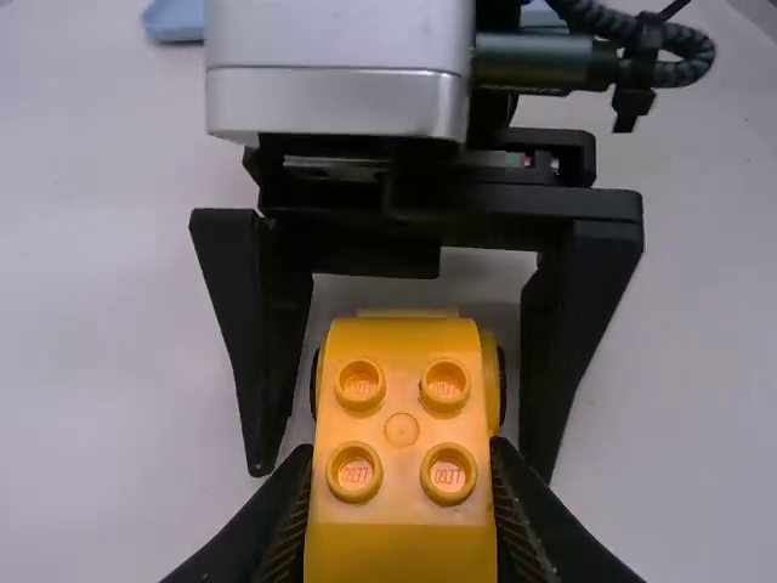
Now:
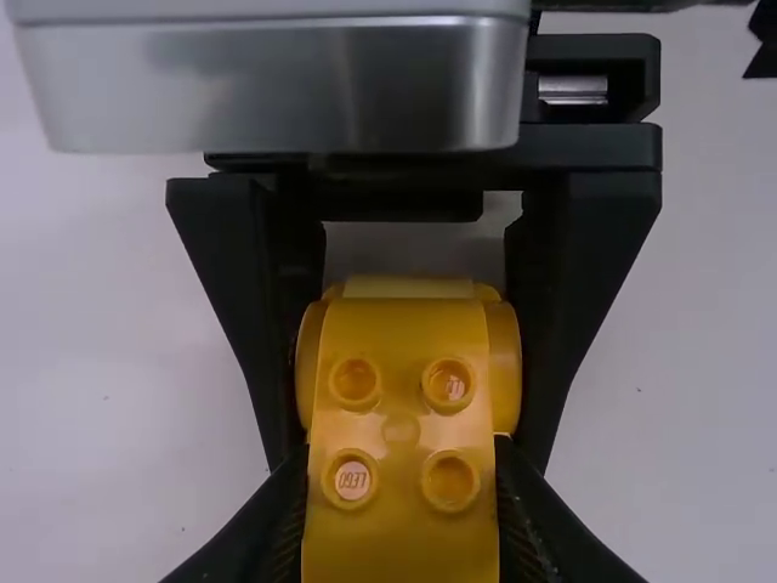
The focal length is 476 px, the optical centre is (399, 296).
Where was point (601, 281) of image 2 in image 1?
moved
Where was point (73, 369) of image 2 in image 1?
[137, 371]
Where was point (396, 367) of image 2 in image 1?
moved
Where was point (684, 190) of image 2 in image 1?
[645, 260]
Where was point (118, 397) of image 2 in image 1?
[171, 394]
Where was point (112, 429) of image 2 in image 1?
[163, 418]
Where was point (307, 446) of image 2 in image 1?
on the gripper
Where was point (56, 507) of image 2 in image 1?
[109, 475]
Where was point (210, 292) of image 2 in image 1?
moved
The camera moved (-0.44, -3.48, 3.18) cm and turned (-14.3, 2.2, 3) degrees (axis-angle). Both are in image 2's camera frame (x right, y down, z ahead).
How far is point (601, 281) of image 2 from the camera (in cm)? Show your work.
In image 1: it moved, so can't triangulate
Depth ≈ 9.6 cm
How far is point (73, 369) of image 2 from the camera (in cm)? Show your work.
In image 1: (137, 371)
Lens distortion: small
With the camera's turn undone = (137, 371) rotated by (14.3, -2.2, -3) degrees = (117, 266)
Disparity in y = 266 - 369 = -103 px
Pixels from centre = 266 - 296 = -30 px
Depth = (focal length × move down - pixels from centre × move ahead) / disparity = (476 × (-3.48) - (-30) × 3.18) / (-103) = (-1656.48 - (-95.4)) / (-103) = -1561.08 / (-103) = 15.2 cm
